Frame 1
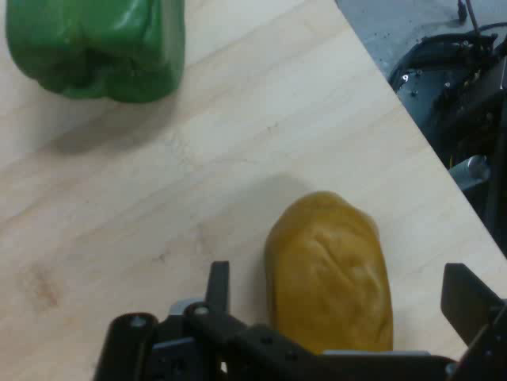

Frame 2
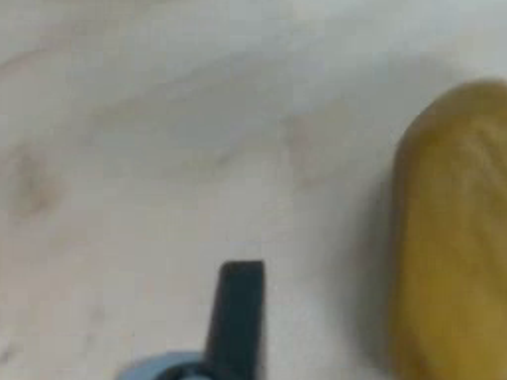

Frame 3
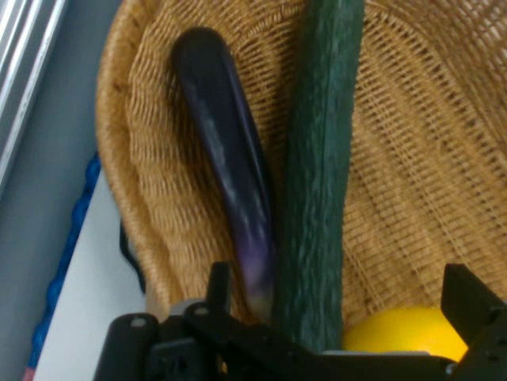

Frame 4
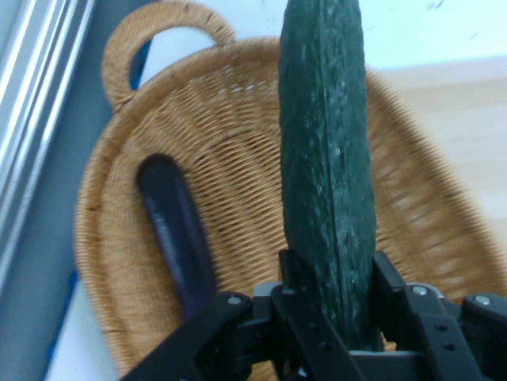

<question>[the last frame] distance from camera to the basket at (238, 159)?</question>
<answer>That's 42.6 centimetres.</answer>
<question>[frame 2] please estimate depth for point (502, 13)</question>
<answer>About 36.2 centimetres from the camera.</answer>
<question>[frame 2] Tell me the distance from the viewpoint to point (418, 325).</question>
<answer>About 29.3 centimetres.</answer>
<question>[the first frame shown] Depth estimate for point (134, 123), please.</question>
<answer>About 24.2 centimetres.</answer>
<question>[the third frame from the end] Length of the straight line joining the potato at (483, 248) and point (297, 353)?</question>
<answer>Around 7.5 centimetres, point to point.</answer>
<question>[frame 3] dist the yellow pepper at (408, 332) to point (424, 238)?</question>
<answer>Somewhere around 8.3 centimetres.</answer>
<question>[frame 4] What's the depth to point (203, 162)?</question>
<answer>That's 43.0 centimetres.</answer>
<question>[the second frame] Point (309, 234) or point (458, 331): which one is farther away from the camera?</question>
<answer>Point (309, 234) is the farther one.</answer>
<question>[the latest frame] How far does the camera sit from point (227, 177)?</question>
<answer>Somewhere near 42.4 centimetres.</answer>
